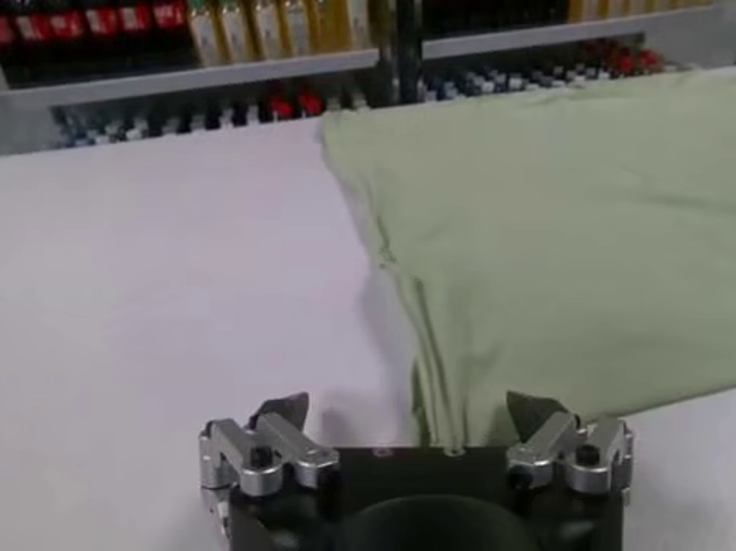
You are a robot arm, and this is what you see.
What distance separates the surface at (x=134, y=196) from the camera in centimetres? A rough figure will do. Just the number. 46
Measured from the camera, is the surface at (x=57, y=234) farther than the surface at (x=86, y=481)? yes
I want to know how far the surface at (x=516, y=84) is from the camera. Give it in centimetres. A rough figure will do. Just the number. 135
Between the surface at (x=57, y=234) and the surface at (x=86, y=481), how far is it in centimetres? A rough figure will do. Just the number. 26
